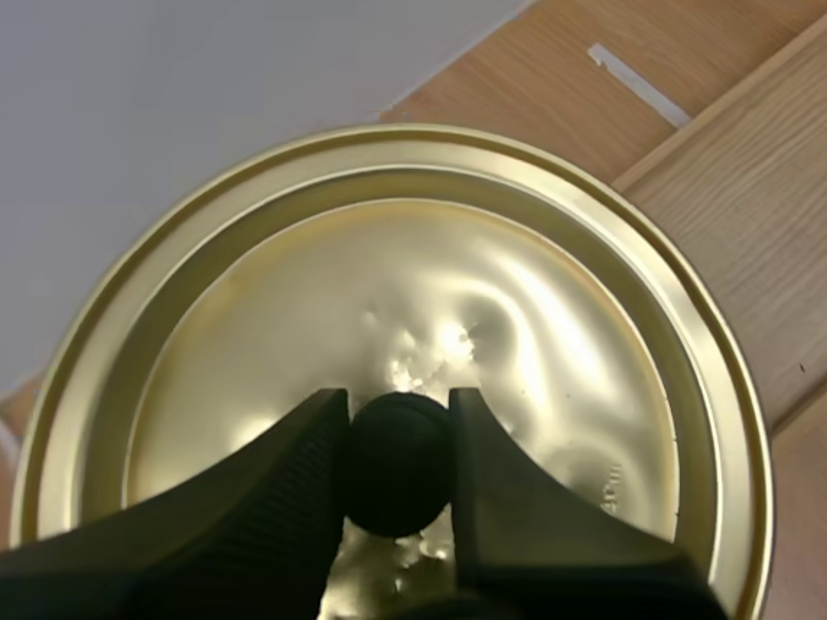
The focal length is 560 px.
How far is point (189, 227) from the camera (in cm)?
14.4
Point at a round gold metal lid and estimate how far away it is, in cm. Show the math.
Pixel: (427, 260)
Edge pixels: (80, 320), (751, 386)
Span in the image = sqrt((751 - 80)^2 + (386 - 320)^2) = 674 px
Real span: about 16.2 cm
Depth = focal length * real span / span in the image = 560 * 16.2 / 674 = 13.5 cm
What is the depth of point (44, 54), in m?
0.439
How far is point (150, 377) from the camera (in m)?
0.144
